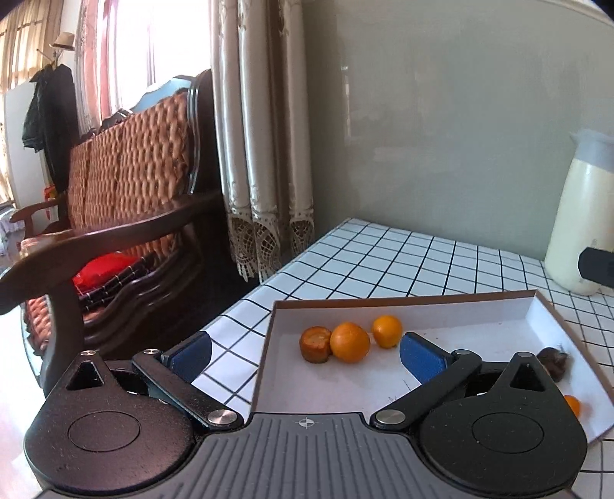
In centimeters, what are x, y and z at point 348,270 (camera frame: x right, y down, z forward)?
(6.2, 0.8, 42.7)

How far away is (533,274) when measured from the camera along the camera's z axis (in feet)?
1.252

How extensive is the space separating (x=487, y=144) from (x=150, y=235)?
0.668m

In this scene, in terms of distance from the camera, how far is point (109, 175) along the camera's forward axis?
912 mm

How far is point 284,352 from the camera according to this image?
0.271 metres

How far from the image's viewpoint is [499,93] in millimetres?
360

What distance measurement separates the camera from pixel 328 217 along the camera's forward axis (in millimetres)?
663

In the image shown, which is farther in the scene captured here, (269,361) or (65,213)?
(65,213)

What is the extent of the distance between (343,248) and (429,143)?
268 millimetres

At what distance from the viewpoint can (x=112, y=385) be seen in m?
0.064

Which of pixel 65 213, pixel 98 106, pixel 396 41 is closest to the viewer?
pixel 396 41

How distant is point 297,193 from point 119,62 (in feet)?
5.146

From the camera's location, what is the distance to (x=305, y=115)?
529 millimetres

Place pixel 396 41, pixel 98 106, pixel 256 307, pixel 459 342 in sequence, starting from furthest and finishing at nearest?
pixel 98 106 → pixel 396 41 → pixel 256 307 → pixel 459 342

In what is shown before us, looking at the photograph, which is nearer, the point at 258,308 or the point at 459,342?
the point at 459,342

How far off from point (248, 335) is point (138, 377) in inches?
9.24

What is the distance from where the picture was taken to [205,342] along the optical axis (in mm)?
126

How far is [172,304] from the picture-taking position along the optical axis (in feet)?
2.029

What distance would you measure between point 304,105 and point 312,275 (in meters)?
0.352

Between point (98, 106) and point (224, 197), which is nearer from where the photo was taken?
point (224, 197)

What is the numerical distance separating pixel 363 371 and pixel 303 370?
57 millimetres

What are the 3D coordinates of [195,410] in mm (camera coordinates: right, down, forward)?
(-28, 37, 63)

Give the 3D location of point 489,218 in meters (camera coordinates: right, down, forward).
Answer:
(0.353, -0.090, 0.470)
